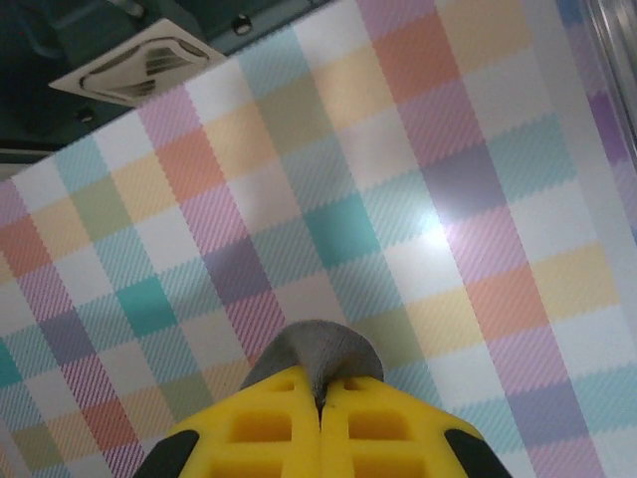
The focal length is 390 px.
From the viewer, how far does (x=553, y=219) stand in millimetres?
507

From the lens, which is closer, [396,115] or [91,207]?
[396,115]

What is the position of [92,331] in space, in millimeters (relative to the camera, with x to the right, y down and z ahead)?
(-382, 156, 669)

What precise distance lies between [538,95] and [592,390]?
406 millimetres

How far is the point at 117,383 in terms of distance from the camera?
2.225 feet

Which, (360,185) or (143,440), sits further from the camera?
(143,440)

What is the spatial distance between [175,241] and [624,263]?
2.059ft

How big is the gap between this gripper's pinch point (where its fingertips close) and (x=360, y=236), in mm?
469

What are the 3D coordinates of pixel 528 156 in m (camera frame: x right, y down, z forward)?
(0.276, -0.107, 0.500)

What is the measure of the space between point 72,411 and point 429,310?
661mm

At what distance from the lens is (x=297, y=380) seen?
0.273ft

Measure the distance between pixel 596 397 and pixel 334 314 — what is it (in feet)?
1.239

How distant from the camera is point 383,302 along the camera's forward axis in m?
0.567

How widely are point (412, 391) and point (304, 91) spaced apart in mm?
462

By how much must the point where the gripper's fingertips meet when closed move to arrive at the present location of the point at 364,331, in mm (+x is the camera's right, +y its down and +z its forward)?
(74, 99, 486)

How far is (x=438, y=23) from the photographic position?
1.613 ft

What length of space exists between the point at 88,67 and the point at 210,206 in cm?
247.0

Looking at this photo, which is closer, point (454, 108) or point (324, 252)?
point (454, 108)

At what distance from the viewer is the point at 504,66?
487mm

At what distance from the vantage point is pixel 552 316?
0.527 m

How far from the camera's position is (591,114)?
479 mm

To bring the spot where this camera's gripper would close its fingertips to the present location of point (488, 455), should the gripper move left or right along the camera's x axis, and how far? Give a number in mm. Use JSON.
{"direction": "right", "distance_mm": 24}

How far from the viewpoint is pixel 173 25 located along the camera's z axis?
2.362 meters

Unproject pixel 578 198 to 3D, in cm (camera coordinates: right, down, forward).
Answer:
(34.0, -5.3, 49.7)

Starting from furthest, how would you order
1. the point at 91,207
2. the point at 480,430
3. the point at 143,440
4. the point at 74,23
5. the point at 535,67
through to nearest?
the point at 74,23 → the point at 143,440 → the point at 91,207 → the point at 480,430 → the point at 535,67

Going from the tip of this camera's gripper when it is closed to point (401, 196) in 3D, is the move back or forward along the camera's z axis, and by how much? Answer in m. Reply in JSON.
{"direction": "forward", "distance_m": 0.444}

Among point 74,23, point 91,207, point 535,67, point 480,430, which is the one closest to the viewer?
point 535,67
